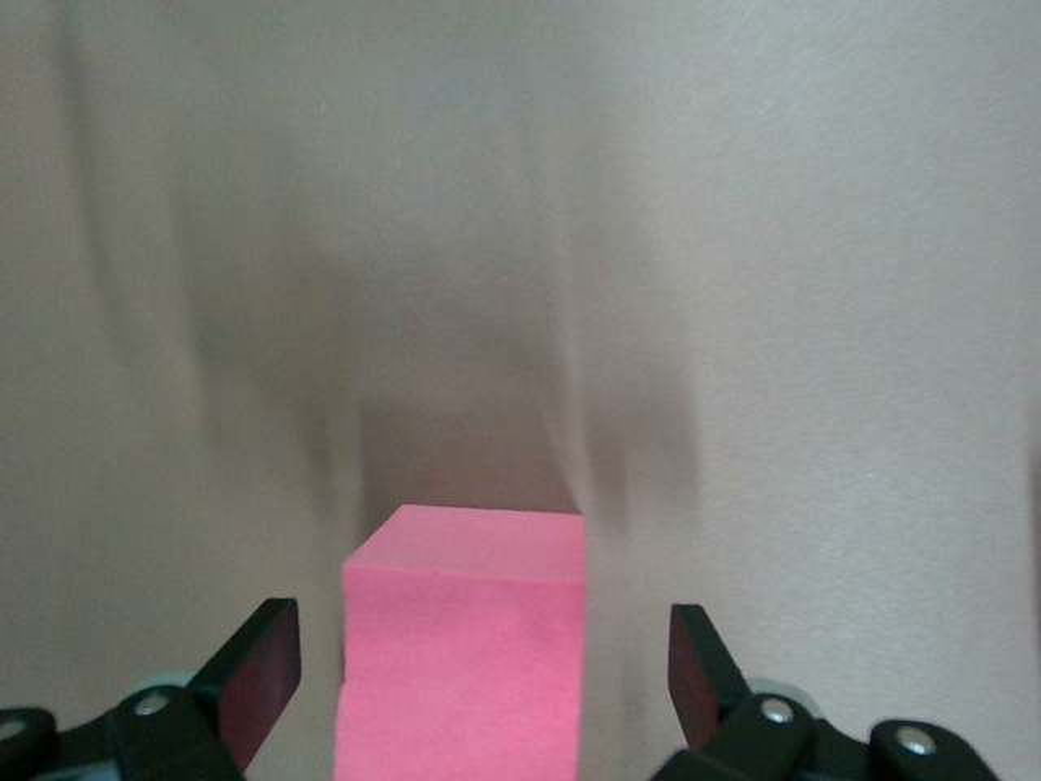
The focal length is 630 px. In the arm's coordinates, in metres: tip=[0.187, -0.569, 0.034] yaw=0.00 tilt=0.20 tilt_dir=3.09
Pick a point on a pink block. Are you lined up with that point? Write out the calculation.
Pink block: at (464, 597)
Going straight down, the gripper lands at: (486, 636)
Offset right in the image ≈ 0.001 m
Offset up in the image ≈ 0.019 m
Image right, in the arm's axes = (cos(yaw), sin(yaw)) = (cos(0.00), sin(0.00)) = (1.000, 0.000)
Image up, in the arm's axes = (-sin(yaw), cos(yaw)) = (0.000, 1.000)
Move = offset right × image right + offset up × image up = 0.001 × (1.000, 0.000) + 0.019 × (0.000, 1.000) = (0.001, 0.019) m
New position = tip + move = (0.187, -0.569) + (0.001, 0.019) = (0.188, -0.550) m
Length of the move = √(0.001² + 0.019²) = 0.019 m
Lined up (within 0.02 m)? 0.019 < 0.02, so yes
